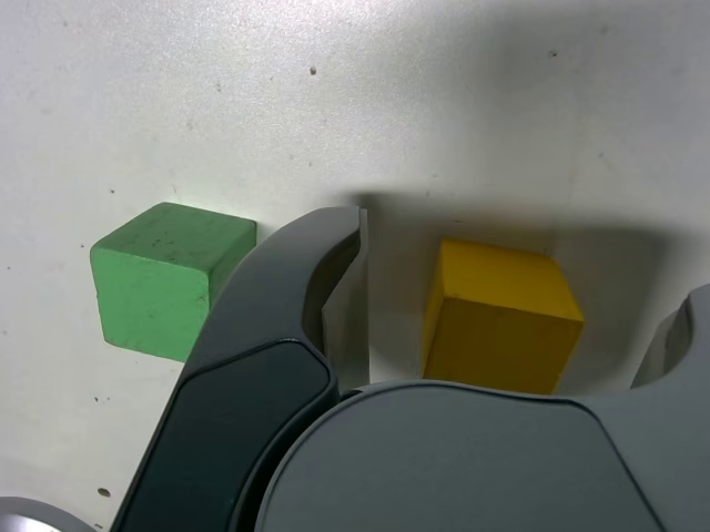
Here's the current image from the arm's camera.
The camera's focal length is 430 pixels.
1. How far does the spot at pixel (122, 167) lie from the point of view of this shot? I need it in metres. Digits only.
0.161
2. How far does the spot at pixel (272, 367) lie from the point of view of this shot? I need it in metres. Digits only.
0.073
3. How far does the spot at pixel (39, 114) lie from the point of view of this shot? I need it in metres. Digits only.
0.156
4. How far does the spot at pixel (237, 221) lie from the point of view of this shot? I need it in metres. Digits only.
0.159
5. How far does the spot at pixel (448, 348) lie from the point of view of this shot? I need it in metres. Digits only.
0.126
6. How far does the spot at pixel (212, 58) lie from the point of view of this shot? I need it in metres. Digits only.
0.136
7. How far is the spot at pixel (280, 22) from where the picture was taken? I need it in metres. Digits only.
0.128
